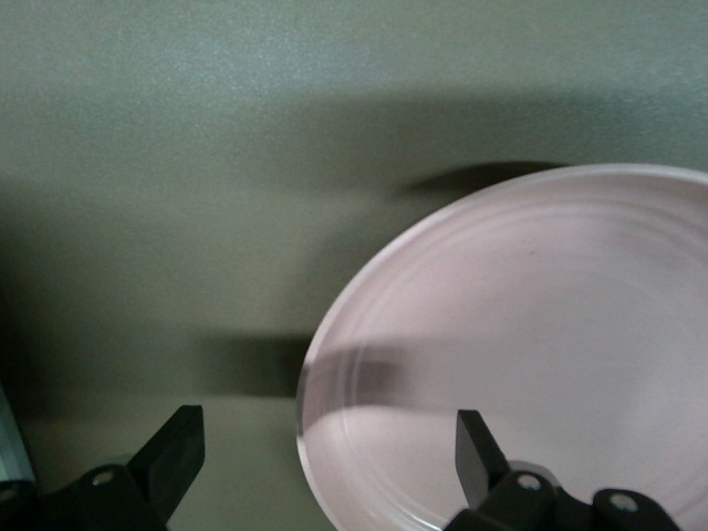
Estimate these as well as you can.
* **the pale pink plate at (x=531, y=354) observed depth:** 16.9 centimetres
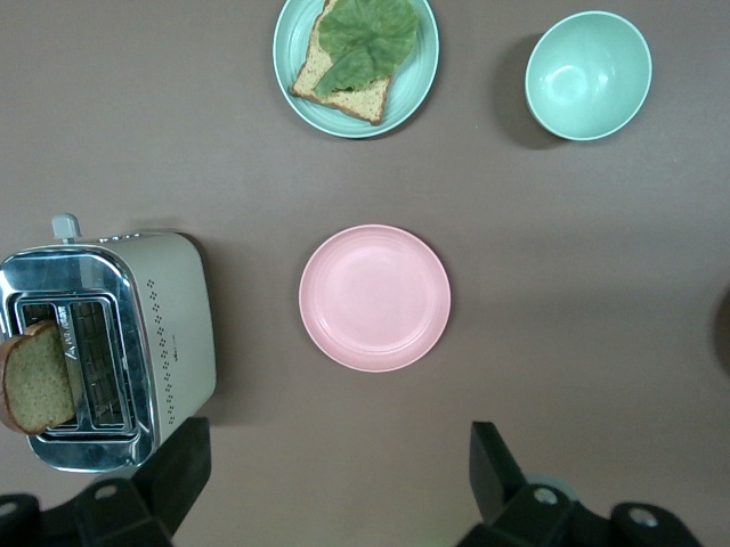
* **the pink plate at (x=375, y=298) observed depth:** 59.9 centimetres
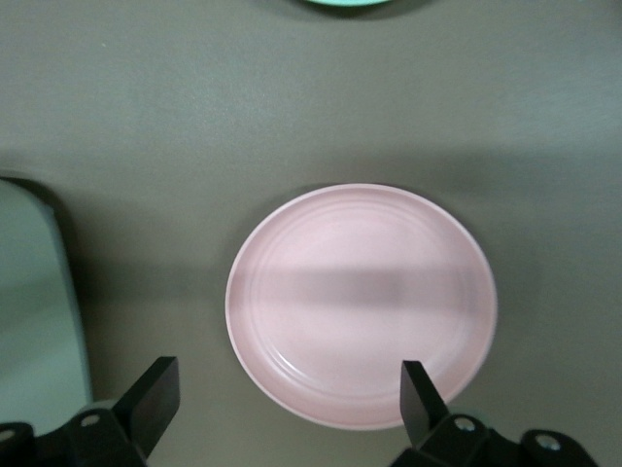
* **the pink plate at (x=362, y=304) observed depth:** 29.9 centimetres
